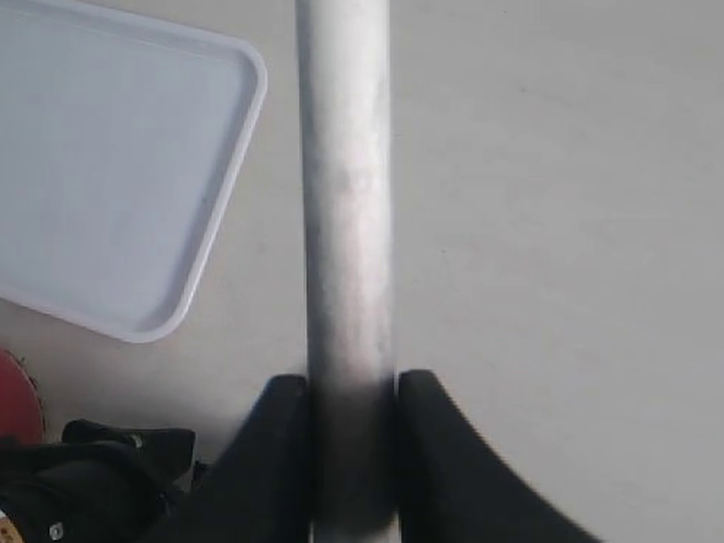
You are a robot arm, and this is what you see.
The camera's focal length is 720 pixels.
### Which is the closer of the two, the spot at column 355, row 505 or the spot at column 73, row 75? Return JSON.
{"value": "spot at column 355, row 505"}

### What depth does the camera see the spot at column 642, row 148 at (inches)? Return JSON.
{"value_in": 15.7}

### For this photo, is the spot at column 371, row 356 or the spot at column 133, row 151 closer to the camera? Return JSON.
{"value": "spot at column 371, row 356"}

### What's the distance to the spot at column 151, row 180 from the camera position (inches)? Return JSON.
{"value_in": 17.6}

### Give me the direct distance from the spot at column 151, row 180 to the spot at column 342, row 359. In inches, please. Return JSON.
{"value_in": 14.7}

